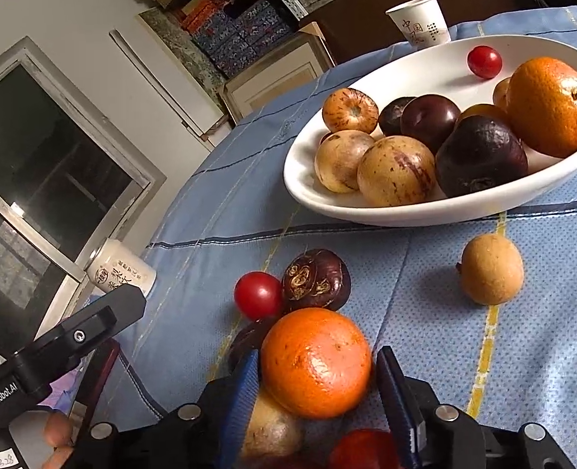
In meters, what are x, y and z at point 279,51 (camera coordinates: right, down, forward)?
(-0.060, -0.828, 1.215)

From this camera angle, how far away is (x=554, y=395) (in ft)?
0.21

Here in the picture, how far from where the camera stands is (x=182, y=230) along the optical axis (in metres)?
0.44

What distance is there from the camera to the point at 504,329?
0.09m

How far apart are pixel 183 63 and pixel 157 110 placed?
32.3 centimetres

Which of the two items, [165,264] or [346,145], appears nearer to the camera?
[346,145]

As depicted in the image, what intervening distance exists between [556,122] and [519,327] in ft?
0.28

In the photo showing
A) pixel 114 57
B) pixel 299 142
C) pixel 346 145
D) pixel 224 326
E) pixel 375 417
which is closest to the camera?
pixel 375 417

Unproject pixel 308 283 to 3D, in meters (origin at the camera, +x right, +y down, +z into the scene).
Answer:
(0.010, 0.024, 0.152)

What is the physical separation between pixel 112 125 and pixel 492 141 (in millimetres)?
1508

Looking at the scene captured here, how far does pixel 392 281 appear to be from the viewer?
0.15 metres

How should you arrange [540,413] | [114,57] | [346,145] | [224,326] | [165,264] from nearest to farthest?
1. [540,413]
2. [346,145]
3. [224,326]
4. [165,264]
5. [114,57]

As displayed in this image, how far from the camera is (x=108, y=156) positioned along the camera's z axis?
1263 mm

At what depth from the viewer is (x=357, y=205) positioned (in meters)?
0.17

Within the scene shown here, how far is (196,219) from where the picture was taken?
1.374 ft

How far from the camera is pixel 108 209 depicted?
1.27 m

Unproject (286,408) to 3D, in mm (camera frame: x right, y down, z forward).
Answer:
(-2, 67, 106)

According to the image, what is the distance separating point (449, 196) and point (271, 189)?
212mm

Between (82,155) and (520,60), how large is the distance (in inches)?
61.37

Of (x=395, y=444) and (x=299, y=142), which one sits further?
(x=299, y=142)

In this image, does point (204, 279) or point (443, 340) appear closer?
point (443, 340)

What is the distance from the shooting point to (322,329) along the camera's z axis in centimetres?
10.7

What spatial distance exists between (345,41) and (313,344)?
1.31 meters
